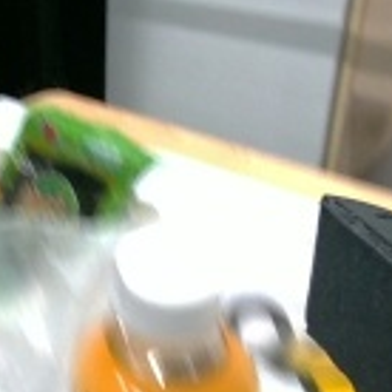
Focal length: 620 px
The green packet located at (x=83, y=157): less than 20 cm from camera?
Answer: no
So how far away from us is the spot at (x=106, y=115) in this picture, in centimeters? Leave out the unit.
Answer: 73.0
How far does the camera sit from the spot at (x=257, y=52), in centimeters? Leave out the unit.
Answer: 165.4
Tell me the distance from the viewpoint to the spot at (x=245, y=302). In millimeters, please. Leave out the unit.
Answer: 229
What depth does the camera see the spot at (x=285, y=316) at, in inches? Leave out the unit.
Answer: 9.1
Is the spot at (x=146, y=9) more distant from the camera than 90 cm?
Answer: yes
